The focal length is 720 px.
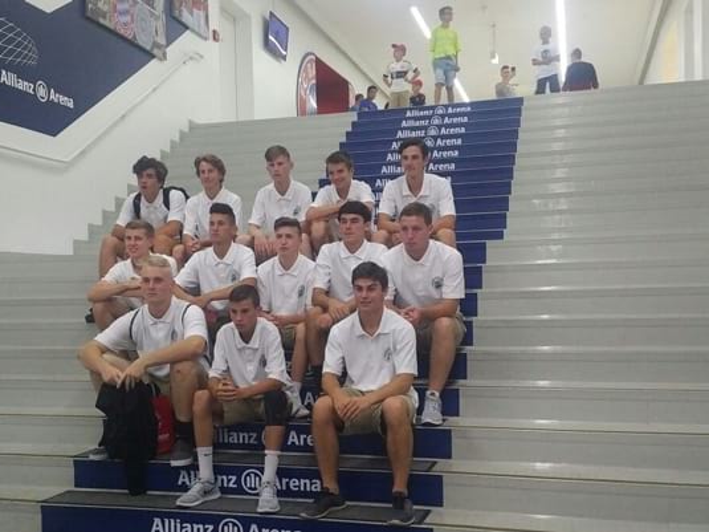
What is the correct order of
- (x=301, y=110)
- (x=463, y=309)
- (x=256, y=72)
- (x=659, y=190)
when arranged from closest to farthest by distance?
(x=463, y=309) < (x=659, y=190) < (x=256, y=72) < (x=301, y=110)

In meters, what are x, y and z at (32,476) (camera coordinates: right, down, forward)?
(-1.46, 0.96, 3.20)

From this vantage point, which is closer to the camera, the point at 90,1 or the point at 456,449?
the point at 456,449

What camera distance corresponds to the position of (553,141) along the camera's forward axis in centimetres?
603

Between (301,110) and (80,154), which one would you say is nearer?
(80,154)

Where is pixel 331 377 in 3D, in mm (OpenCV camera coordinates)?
(-90, 441, 2859)

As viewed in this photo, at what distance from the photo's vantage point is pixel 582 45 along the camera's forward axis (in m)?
13.8

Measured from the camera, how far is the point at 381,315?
2907 mm

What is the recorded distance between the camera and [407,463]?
8.84ft

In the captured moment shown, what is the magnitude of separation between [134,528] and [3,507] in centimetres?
63

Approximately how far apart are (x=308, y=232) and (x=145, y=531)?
6.25ft

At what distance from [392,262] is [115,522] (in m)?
1.65

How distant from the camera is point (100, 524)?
114 inches

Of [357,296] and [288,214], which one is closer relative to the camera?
[357,296]

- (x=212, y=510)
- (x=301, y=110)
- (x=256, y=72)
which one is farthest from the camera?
(x=301, y=110)

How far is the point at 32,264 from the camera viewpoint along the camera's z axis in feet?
15.3

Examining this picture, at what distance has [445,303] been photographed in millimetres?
3225

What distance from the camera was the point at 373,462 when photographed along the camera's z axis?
2958 mm

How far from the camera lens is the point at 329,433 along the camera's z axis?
2.74 metres

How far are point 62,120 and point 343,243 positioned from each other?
3151 millimetres

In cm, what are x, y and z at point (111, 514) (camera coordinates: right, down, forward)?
(-98, 100, 288)

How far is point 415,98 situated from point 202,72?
9.78ft

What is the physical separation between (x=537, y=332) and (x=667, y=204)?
1.63 m
